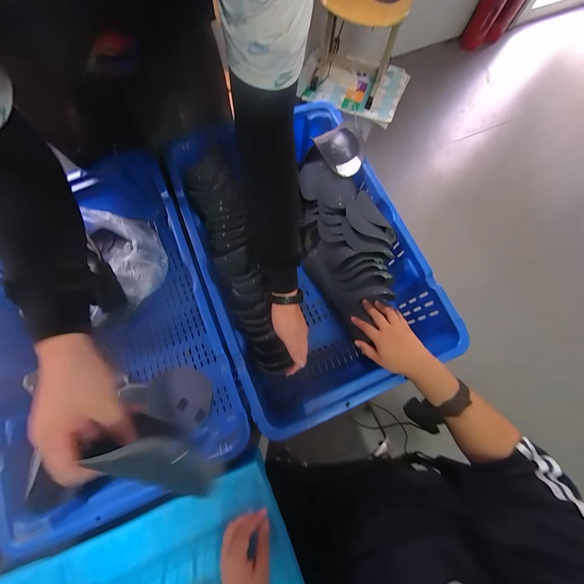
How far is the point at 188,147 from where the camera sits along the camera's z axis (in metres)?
0.63

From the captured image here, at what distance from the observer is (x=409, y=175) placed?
190.7 cm

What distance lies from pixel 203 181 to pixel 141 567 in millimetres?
708

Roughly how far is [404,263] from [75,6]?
0.61 meters

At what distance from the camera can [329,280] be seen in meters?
0.63

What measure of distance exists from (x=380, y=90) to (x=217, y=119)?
120.5cm

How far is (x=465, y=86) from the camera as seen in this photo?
75.04 inches

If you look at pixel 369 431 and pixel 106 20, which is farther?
pixel 369 431

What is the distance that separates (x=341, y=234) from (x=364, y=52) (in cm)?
163.8

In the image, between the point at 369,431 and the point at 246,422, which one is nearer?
the point at 246,422

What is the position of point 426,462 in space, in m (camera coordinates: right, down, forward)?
(0.357, 0.453, 0.709)

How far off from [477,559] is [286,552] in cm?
26.8

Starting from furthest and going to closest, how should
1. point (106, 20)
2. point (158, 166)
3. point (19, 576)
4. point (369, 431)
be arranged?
1. point (369, 431)
2. point (158, 166)
3. point (19, 576)
4. point (106, 20)

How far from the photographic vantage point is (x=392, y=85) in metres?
1.50

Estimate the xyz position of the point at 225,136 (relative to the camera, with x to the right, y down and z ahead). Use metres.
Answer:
(-0.165, -0.389, 0.669)

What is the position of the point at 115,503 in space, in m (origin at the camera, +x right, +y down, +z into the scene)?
(-0.294, 0.353, 0.446)

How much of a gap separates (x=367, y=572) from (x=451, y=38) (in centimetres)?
298.1

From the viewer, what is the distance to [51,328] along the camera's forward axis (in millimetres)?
294

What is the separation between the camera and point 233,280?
1.824ft

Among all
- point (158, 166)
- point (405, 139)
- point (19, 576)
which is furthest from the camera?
point (405, 139)

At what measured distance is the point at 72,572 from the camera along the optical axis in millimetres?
405

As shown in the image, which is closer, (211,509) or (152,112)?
(211,509)

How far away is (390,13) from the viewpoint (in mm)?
1129
